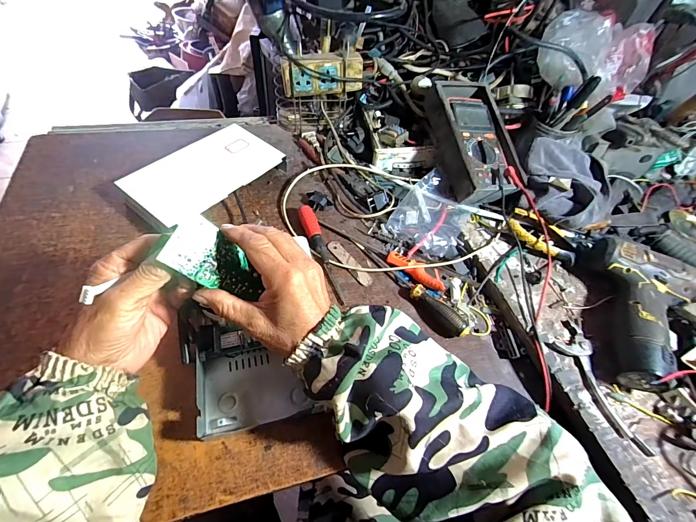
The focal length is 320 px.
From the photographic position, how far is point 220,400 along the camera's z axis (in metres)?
0.349

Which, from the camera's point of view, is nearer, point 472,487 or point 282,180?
point 472,487

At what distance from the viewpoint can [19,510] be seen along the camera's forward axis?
21.7 centimetres

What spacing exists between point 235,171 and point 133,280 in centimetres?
28.6

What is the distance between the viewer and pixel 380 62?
2.000ft

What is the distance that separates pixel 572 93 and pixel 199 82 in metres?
1.705

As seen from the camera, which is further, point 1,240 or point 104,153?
point 104,153

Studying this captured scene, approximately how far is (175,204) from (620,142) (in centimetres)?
76.9

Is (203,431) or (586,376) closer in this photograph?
(203,431)

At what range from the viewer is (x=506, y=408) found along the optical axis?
1.002 ft

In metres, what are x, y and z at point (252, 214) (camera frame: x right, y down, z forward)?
(-0.150, -0.072, 0.503)

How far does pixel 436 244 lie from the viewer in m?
0.487

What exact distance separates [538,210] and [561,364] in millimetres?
223

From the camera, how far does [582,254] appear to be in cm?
48.6

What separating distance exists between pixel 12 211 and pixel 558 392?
76.0 cm

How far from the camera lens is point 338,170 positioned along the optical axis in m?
0.579

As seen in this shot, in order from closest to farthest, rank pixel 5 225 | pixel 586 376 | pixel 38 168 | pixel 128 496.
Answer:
1. pixel 128 496
2. pixel 586 376
3. pixel 5 225
4. pixel 38 168

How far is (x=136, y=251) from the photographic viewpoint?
0.289m

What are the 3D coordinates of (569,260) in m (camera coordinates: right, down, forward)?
(0.324, -0.001, 0.479)

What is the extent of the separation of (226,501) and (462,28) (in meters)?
0.928

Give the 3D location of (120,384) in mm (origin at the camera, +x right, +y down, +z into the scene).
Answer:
(-195, 106, 273)

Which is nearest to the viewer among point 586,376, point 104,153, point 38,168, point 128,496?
point 128,496

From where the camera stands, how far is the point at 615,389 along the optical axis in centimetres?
38.0
